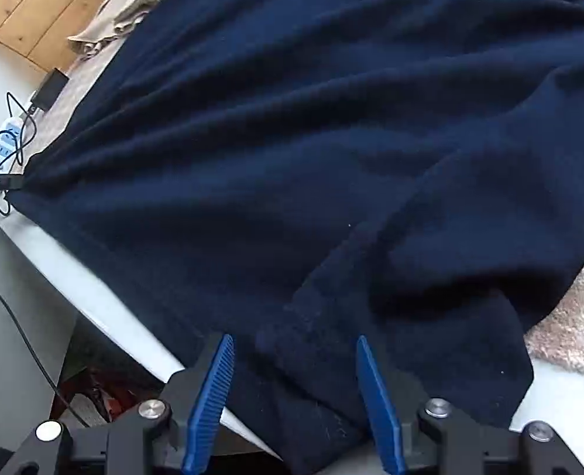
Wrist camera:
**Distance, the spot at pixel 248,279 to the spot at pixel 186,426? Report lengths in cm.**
roughly 9.6 cm

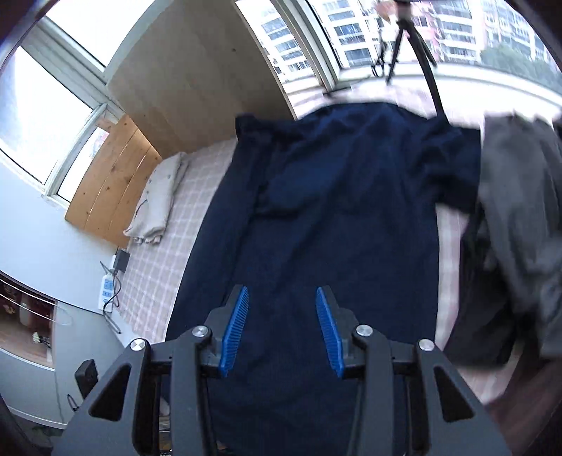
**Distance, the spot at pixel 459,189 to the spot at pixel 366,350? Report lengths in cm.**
roughly 25.8 cm

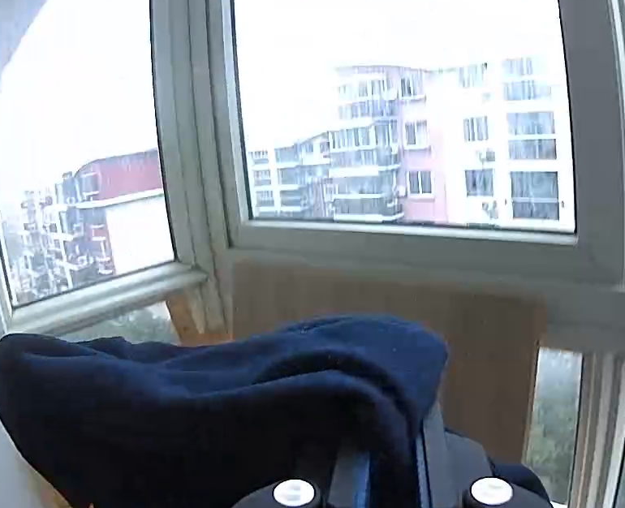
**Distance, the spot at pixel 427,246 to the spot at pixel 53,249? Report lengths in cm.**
roughly 66.8 cm

